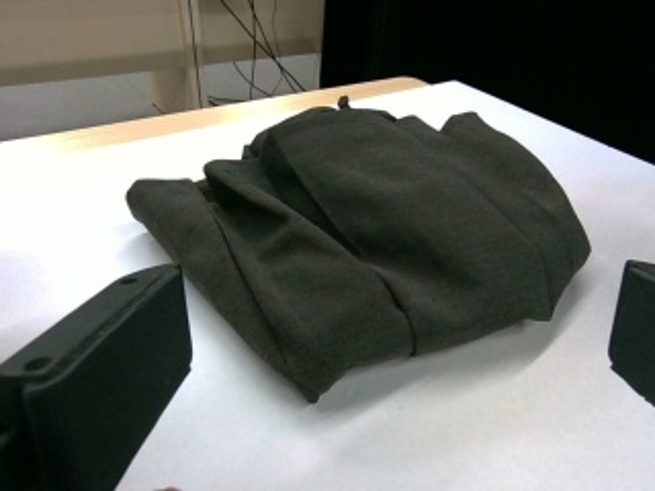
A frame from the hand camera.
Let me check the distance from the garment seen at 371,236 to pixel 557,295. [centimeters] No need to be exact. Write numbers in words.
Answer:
Twelve centimetres
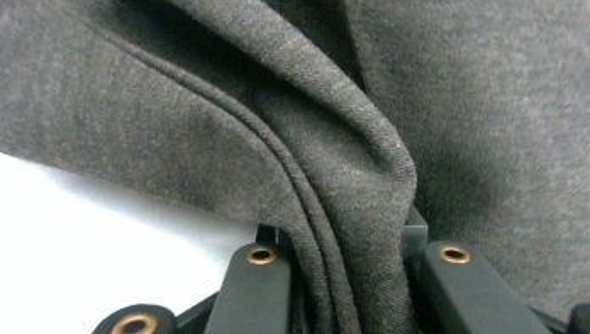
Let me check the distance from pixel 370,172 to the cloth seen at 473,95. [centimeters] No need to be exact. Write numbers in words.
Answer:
Three centimetres
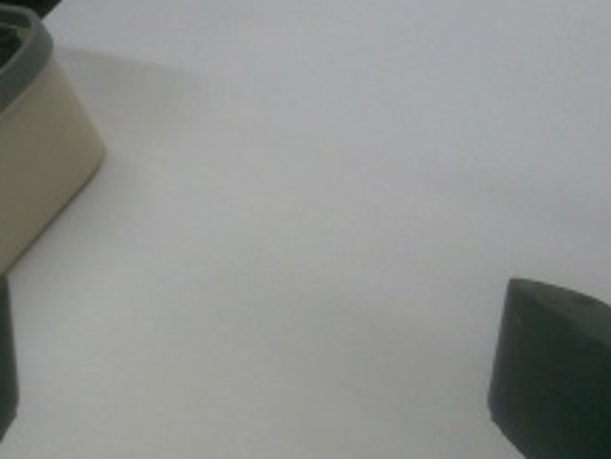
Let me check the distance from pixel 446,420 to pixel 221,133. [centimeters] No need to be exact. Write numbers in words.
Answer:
Twenty centimetres
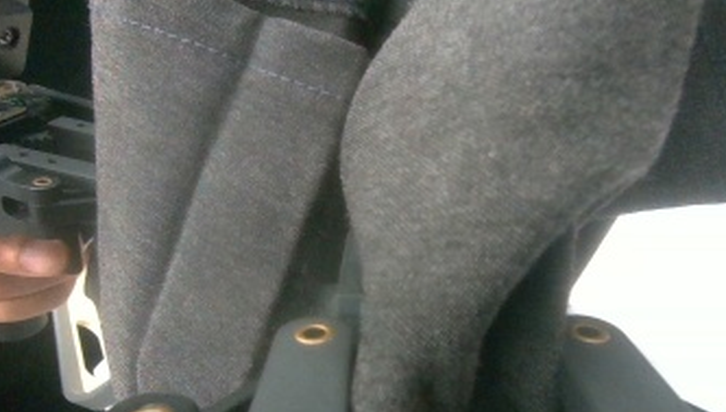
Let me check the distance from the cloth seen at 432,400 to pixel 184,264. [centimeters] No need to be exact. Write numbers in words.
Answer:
Seven centimetres
